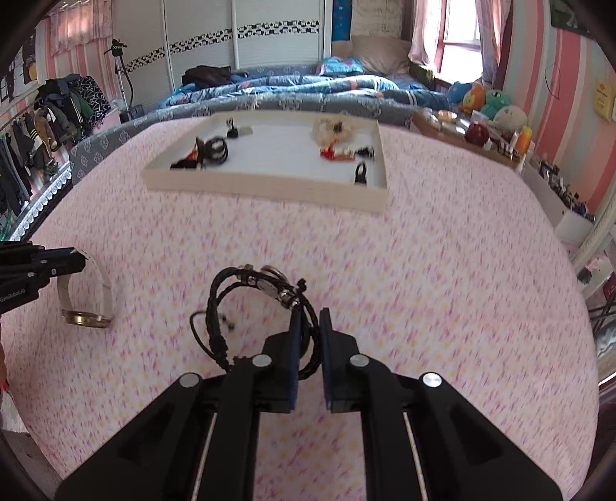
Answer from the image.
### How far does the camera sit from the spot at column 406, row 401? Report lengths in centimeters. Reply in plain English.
Relative to the camera, the spot at column 406, row 401 sits at a depth of 6.3 cm.

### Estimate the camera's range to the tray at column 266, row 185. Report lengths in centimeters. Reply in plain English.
The tray at column 266, row 185 sits 25.1 cm from the camera.

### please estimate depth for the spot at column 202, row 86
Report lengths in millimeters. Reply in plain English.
The camera sees the spot at column 202, row 86 at a depth of 1664 mm.

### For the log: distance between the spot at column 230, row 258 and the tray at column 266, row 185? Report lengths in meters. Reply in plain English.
Between the spot at column 230, row 258 and the tray at column 266, row 185, the distance is 0.093 m.

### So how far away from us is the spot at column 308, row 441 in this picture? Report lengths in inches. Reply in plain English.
The spot at column 308, row 441 sits 4.5 in from the camera.

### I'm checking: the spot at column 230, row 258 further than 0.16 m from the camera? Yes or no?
yes

